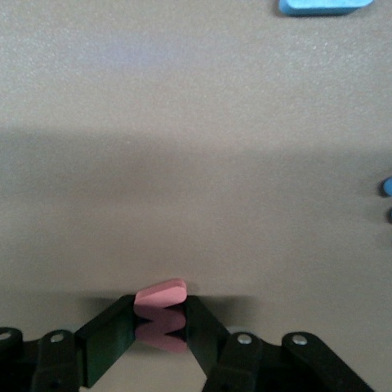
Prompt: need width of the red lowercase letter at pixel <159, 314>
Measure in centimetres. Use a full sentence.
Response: The breadth of the red lowercase letter at pixel <159, 314> is about 2 centimetres.

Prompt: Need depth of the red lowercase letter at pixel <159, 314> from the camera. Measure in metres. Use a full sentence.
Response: Measured from the camera, the red lowercase letter at pixel <159, 314> is 0.14 metres away.

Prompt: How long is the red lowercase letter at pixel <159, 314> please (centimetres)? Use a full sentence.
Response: In the real world, the longest dimension of the red lowercase letter at pixel <159, 314> is about 3 centimetres.

